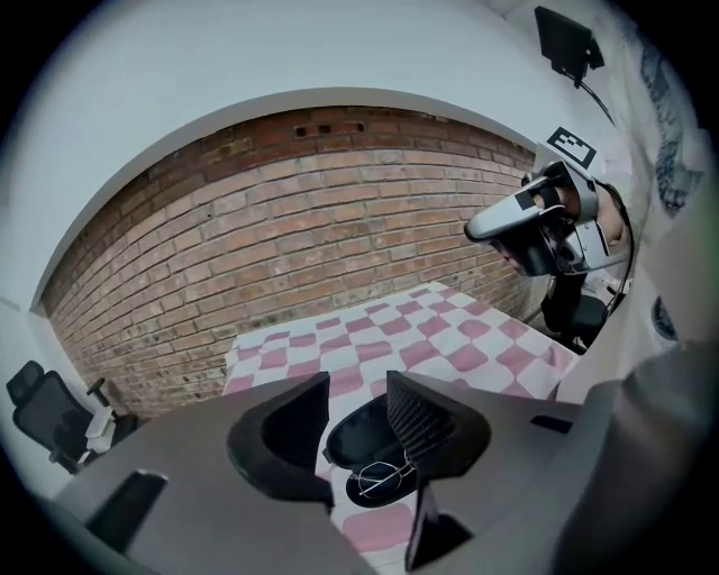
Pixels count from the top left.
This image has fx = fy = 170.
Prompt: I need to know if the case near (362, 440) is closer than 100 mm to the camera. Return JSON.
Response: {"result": false}

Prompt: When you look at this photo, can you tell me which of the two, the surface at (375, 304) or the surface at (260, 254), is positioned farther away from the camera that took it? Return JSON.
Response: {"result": "surface at (375, 304)"}

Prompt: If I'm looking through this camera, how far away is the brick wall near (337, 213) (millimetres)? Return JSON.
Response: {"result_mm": 523}

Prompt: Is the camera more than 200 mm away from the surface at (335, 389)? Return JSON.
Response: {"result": true}

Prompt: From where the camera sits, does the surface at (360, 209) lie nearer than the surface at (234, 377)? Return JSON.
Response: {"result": false}

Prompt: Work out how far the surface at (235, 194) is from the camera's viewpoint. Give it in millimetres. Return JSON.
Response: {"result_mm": 410}

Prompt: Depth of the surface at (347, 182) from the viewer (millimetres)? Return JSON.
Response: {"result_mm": 497}

